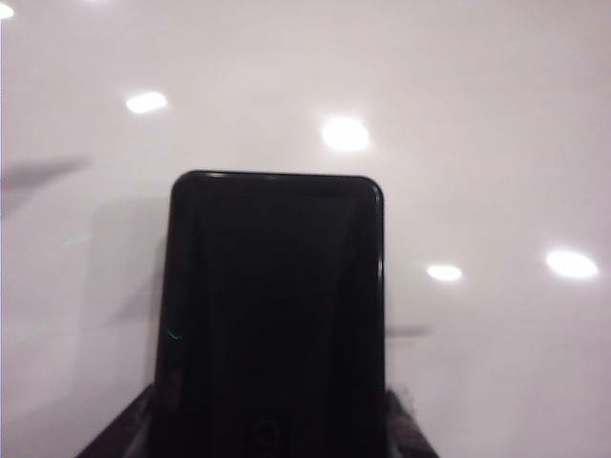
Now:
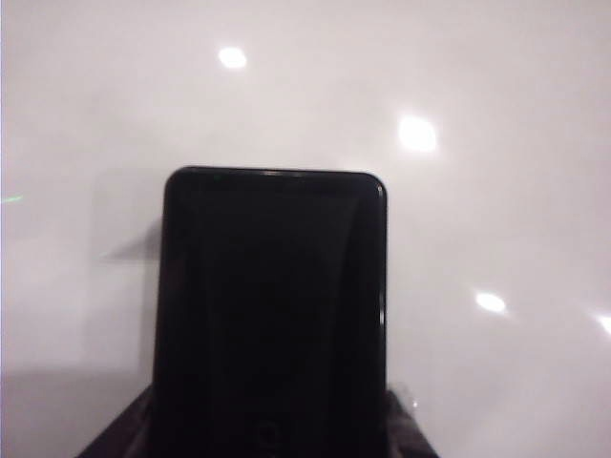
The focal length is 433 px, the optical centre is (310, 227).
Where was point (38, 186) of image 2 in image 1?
out of view
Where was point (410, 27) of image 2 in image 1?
out of view
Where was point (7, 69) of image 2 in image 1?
out of view
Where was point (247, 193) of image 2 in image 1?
moved
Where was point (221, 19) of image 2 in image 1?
out of view
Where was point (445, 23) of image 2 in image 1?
out of view
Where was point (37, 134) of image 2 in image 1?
out of view
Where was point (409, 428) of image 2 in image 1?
on the gripper
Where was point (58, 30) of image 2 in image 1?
out of view
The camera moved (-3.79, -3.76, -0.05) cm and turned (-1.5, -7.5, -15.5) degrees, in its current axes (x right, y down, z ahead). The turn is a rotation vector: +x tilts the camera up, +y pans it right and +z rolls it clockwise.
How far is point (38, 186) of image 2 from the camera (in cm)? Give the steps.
Match in image 1: out of view, so can't triangulate
Depth ≈ 12.3 cm
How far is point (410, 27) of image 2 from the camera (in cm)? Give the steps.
Match in image 1: out of view, so can't triangulate
Depth ≈ 13.4 cm
